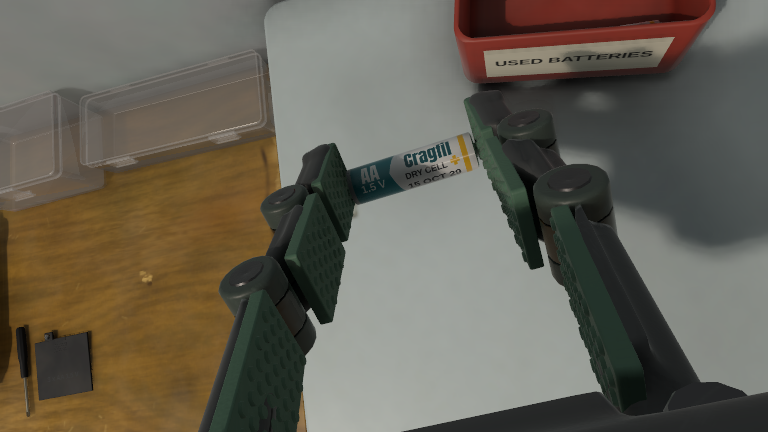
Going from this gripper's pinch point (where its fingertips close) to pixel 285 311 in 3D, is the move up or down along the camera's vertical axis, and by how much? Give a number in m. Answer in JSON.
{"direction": "down", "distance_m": 0.038}

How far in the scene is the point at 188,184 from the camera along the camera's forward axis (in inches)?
17.40

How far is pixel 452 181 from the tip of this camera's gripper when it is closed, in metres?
0.135

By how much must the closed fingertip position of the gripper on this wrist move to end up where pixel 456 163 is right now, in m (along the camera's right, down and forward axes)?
(0.018, -0.004, 0.009)

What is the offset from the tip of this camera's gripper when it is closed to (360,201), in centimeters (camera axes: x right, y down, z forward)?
(-1.8, 0.9, 1.9)

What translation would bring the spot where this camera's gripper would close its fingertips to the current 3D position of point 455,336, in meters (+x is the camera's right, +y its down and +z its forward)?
(0.033, 0.084, 0.115)

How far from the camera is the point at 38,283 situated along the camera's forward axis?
1.532ft

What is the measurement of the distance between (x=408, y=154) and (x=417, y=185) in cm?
1.2

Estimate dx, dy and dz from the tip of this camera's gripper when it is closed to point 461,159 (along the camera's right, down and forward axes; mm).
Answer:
(19, -6, 9)

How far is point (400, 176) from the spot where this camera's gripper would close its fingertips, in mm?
13

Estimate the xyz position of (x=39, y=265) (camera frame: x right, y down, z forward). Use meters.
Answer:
(-0.327, 0.047, 0.470)

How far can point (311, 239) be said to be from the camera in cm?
13.5

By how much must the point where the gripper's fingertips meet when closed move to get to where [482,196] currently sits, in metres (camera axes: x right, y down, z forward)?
(0.050, 0.003, 0.124)

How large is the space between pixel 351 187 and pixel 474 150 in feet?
0.154

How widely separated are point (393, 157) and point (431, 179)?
0.054ft

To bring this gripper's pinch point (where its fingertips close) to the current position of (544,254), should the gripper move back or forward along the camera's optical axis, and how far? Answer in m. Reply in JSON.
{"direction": "forward", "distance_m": 0.110}

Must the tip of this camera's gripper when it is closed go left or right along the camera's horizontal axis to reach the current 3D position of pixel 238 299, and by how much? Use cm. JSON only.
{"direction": "left", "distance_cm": 4.3}

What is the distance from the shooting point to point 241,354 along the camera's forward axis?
98 millimetres

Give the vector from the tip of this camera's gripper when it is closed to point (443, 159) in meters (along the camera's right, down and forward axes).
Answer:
(0.013, -0.006, 0.009)

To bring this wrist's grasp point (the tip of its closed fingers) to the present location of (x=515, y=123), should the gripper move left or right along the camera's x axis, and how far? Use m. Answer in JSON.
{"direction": "right", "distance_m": 0.029}
